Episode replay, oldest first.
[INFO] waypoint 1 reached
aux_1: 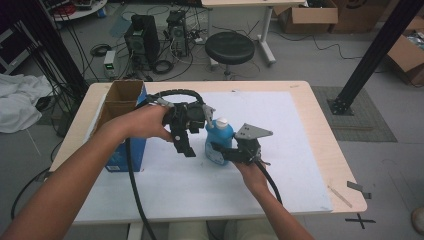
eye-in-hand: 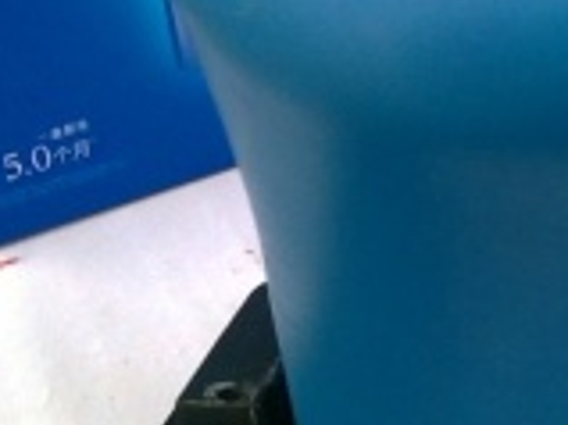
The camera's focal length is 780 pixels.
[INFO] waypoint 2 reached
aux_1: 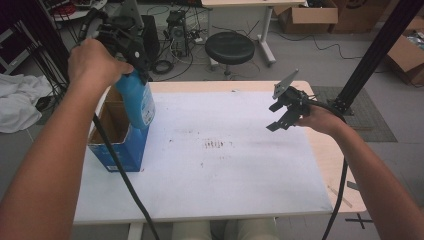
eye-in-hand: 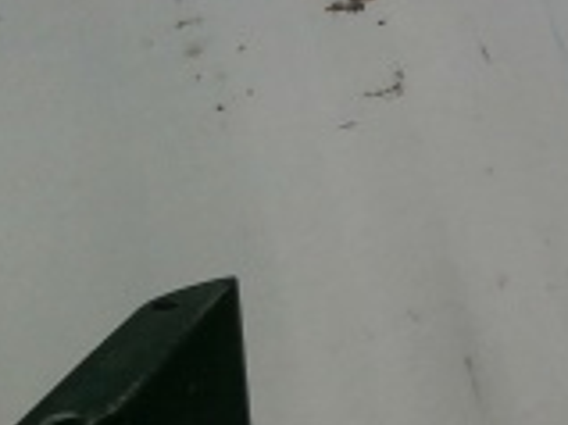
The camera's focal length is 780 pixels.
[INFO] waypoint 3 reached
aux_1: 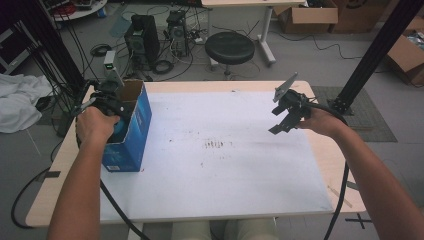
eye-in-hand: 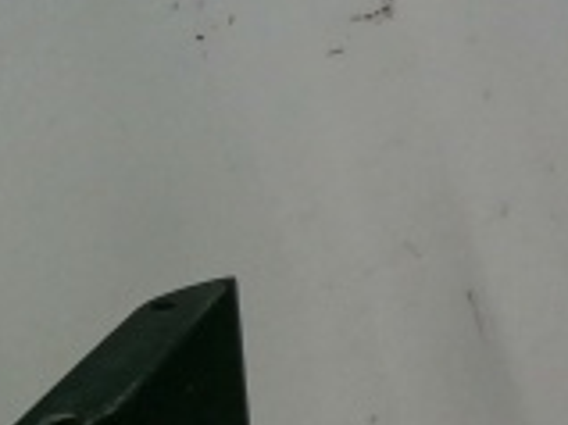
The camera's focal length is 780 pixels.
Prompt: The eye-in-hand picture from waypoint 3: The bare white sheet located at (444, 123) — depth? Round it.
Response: about 9 inches

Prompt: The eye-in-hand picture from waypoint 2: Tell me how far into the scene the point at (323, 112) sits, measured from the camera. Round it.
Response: about 10 inches

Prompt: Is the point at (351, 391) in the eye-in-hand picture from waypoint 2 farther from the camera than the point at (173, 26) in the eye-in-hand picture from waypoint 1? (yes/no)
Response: no

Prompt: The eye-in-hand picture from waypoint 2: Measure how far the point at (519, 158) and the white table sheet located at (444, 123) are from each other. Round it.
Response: about 1 inch

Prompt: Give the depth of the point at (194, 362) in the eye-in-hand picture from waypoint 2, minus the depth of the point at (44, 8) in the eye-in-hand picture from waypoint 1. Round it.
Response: -8 inches

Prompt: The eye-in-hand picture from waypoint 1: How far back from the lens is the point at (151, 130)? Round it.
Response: about 13 inches

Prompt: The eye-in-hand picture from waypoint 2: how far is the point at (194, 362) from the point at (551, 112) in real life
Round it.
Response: about 7 inches

